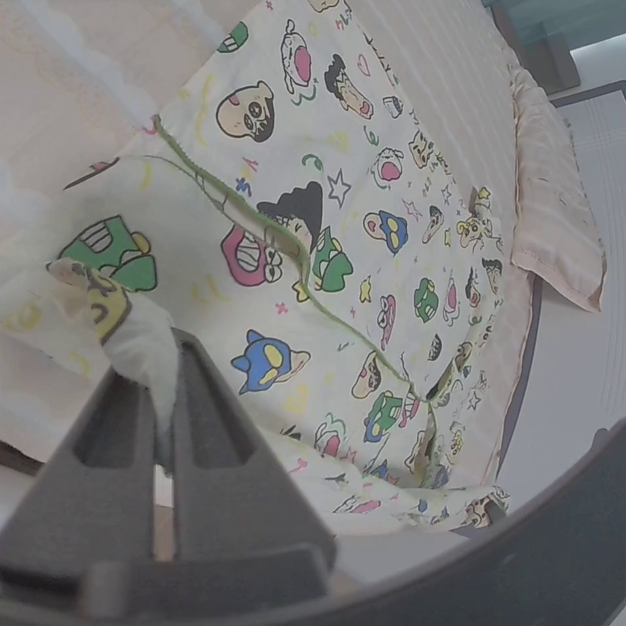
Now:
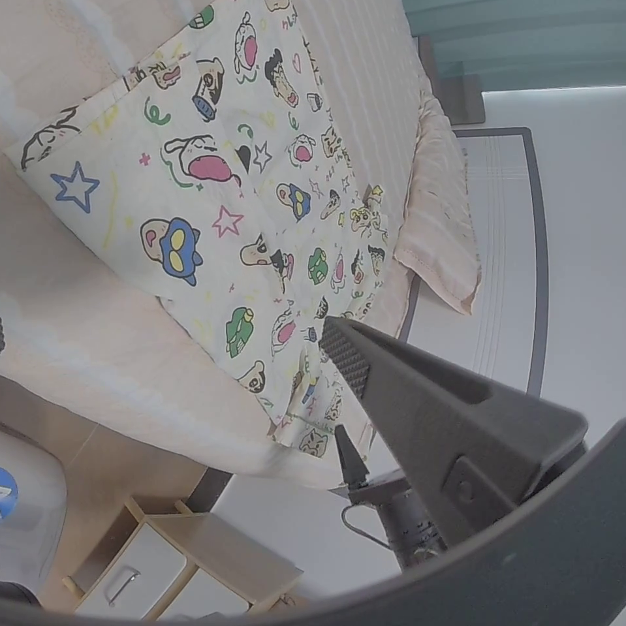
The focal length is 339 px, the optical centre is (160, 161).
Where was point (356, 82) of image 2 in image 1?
[437, 72]
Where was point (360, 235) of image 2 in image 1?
[472, 250]
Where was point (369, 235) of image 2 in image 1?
[481, 247]
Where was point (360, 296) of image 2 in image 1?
[479, 321]
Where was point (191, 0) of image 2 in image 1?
[217, 21]
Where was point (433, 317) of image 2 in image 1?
[561, 320]
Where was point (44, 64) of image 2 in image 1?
[43, 134]
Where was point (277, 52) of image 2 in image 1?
[336, 58]
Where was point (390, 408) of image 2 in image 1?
on the gripper
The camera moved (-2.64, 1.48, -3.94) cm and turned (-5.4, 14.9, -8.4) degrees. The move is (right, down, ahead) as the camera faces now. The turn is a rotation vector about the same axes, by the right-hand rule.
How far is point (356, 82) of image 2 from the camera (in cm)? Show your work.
Match in image 1: (437, 72)
Lens distortion: too large to triangulate
Depth: about 51.1 cm
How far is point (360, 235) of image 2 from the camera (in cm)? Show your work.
Match in image 1: (472, 250)
Lens distortion: too large to triangulate
Depth: about 48.8 cm
